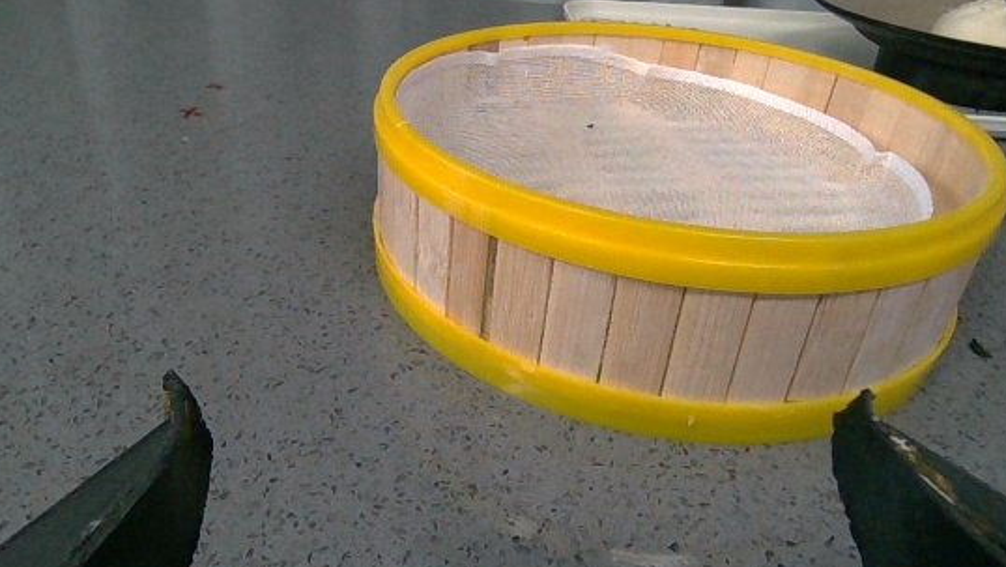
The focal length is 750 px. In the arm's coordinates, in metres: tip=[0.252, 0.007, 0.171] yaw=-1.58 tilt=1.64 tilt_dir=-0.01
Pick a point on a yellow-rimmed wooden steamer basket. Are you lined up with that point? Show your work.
Yellow-rimmed wooden steamer basket: pixel (632, 322)
Going straight down, the gripper lands: below the picture
Gap right in the picture: about 0.040 m
Gap up in the picture: about 0.087 m
Picture right, in the arm's axes = (cos(yaw), sin(yaw)) = (cos(-1.58), sin(-1.58)) = (-0.009, -1.000)
Picture up, in the arm's axes = (-sin(yaw), cos(yaw)) = (1.000, -0.009)
Move = gap right * picture right + gap up * picture up = 0.040 * (-0.009, -1.000) + 0.087 * (1.000, -0.009) = (0.087, -0.041) m
Target = tip + move = (0.252, 0.007) + (0.087, -0.041) = (0.339, -0.034) m
Length of the move = sqrt(0.087^2 + (-0.041)^2) = 0.096 m
Lined up (within 0.02 m)? 0.096 >= 0.02, so no
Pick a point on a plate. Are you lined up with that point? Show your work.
Plate: pixel (965, 73)
Going straight down, the gripper lands: below the picture
Gap right in the picture: about 0.274 m
Gap up in the picture: about 0.329 m
Picture right, in the arm's axes = (cos(yaw), sin(yaw)) = (cos(-1.58), sin(-1.58)) = (-0.009, -1.000)
Picture up, in the arm's axes = (-sin(yaw), cos(yaw)) = (1.000, -0.009)
Move = gap right * picture right + gap up * picture up = 0.274 * (-0.009, -1.000) + 0.329 * (1.000, -0.009) = (0.327, -0.277) m
Target = tip + move = (0.252, 0.007) + (0.327, -0.277) = (0.579, -0.270) m
Length of the move = sqrt(0.327^2 + (-0.277)^2) = 0.429 m
Lined up (within 0.02 m)? 0.429 >= 0.02, so no
